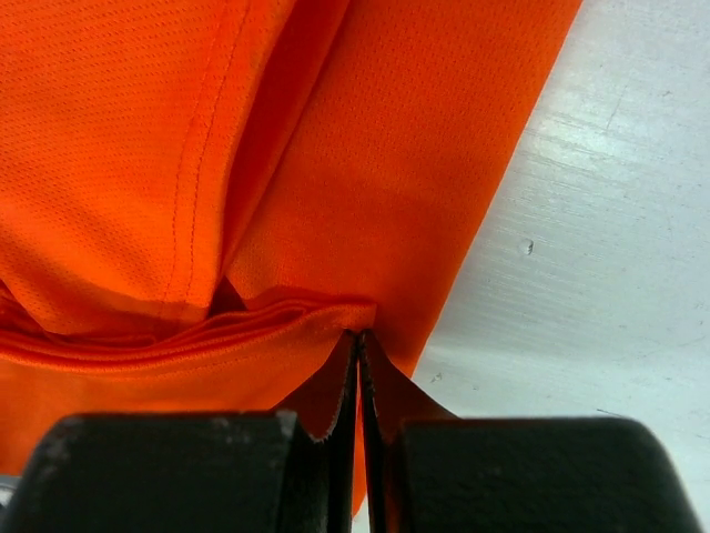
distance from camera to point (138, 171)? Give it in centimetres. Looks like 11.0 centimetres.
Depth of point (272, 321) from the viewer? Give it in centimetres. About 13.8 centimetres.
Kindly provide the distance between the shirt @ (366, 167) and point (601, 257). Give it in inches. It comes to 2.6 inches.
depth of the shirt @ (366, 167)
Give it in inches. 4.2 inches from the camera.
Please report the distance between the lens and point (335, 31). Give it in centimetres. I'd estimate 8.6 centimetres.
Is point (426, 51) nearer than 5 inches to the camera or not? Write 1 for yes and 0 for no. 1
